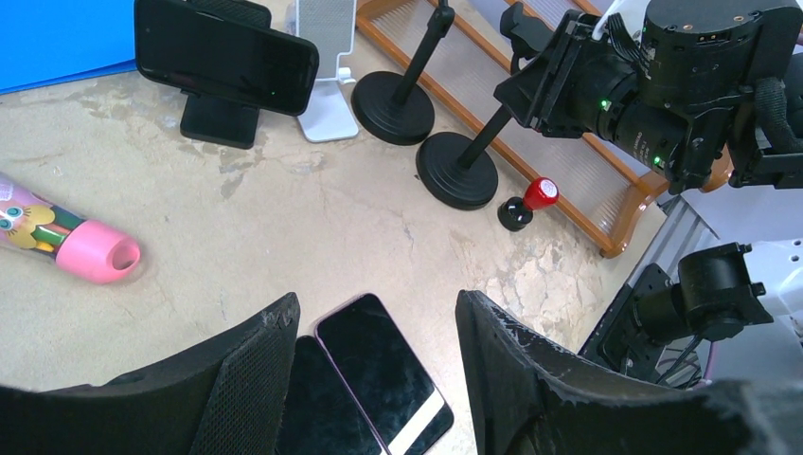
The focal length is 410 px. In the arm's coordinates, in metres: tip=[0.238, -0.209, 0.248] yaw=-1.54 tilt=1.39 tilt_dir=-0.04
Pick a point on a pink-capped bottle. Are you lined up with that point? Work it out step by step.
Pink-capped bottle: pixel (93, 251)
Where the gripper would land, going straight down: (290, 398)
Error right in the image ≈ -0.159 m
Error up in the image ≈ 0.083 m
Image right, in the arm's axes = (cos(yaw), sin(yaw)) = (cos(-1.54), sin(-1.54)) = (0.031, -1.000)
Image up, in the arm's axes = (-sin(yaw), cos(yaw)) = (1.000, 0.031)
Move = error right · image right + error up · image up = -0.159 · (0.031, -1.000) + 0.083 · (1.000, 0.031) = (0.078, 0.162) m
Target = tip + move = (0.238, -0.209) + (0.078, 0.162) = (0.316, -0.047) m
Length of the move = √(0.078² + 0.162²) = 0.180 m
Lined up (within 0.02 m)? 0.180 ≥ 0.02, so no
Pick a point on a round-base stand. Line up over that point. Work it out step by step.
Round-base stand: pixel (400, 123)
Where the gripper would land, going straight down: (290, 398)
Error right in the image ≈ 0.083 m
Error up in the image ≈ 0.320 m
Image right, in the arm's axes = (cos(yaw), sin(yaw)) = (cos(-1.54), sin(-1.54)) = (0.031, -1.000)
Image up, in the arm's axes = (-sin(yaw), cos(yaw)) = (1.000, 0.031)
Move = error right · image right + error up · image up = 0.083 · (0.031, -1.000) + 0.320 · (1.000, 0.031) = (0.323, -0.073) m
Target = tip + move = (0.238, -0.209) + (0.323, -0.073) = (0.561, -0.282) m
Length of the move = √(0.323² + (-0.073)²) = 0.331 m
Lined up already (within 0.02 m)? 0.331 ≥ 0.02, so no
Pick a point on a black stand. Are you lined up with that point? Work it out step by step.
Black stand: pixel (455, 166)
Where the gripper would land, going straight down: (290, 398)
Error right in the image ≈ 0.159 m
Error up in the image ≈ 0.276 m
Image right, in the arm's axes = (cos(yaw), sin(yaw)) = (cos(-1.54), sin(-1.54)) = (0.031, -1.000)
Image up, in the arm's axes = (-sin(yaw), cos(yaw)) = (1.000, 0.031)
Move = error right · image right + error up · image up = 0.159 · (0.031, -1.000) + 0.276 · (1.000, 0.031) = (0.281, -0.150) m
Target = tip + move = (0.238, -0.209) + (0.281, -0.150) = (0.519, -0.359) m
Length of the move = √(0.281² + (-0.150)²) = 0.319 m
Lined up (within 0.02 m)? 0.319 ≥ 0.02, so no
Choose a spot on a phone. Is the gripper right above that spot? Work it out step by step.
Phone: pixel (232, 61)
Where the gripper would land, going straight down: (290, 398)
Error right in the image ≈ -0.103 m
Error up in the image ≈ 0.262 m
Image right, in the arm's axes = (cos(yaw), sin(yaw)) = (cos(-1.54), sin(-1.54)) = (0.031, -1.000)
Image up, in the arm's axes = (-sin(yaw), cos(yaw)) = (1.000, 0.031)
Move = error right · image right + error up · image up = -0.103 · (0.031, -1.000) + 0.262 · (1.000, 0.031) = (0.259, 0.111) m
Target = tip + move = (0.238, -0.209) + (0.259, 0.111) = (0.497, -0.098) m
Length of the move = √(0.259² + 0.111²) = 0.282 m
Lined up (within 0.02 m)? 0.282 ≥ 0.02, so no
